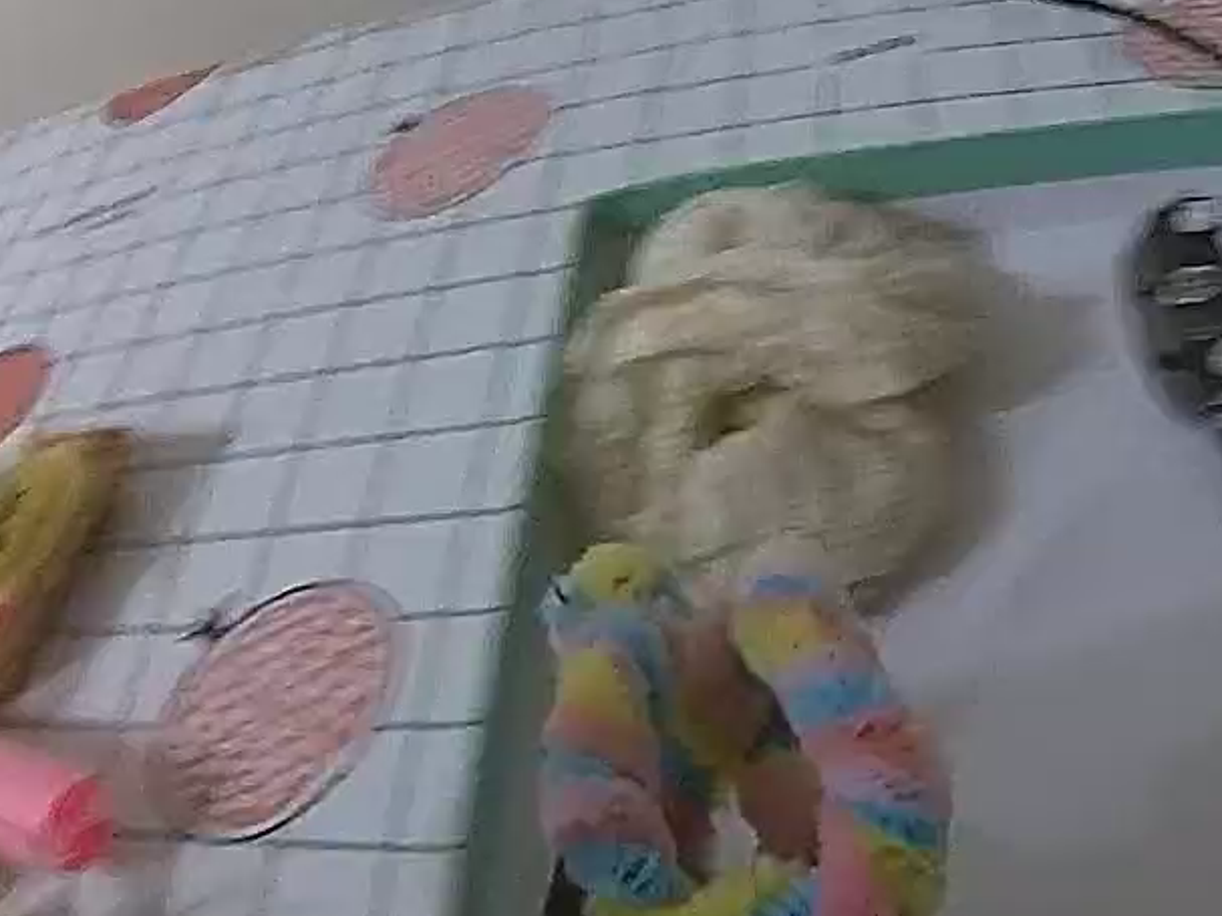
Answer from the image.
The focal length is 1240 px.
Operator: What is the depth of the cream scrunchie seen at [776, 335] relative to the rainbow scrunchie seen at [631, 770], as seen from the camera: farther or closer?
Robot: farther
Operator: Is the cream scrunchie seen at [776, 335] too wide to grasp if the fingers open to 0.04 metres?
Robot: yes
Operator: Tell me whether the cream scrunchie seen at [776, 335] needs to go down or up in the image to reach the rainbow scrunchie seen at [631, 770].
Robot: down
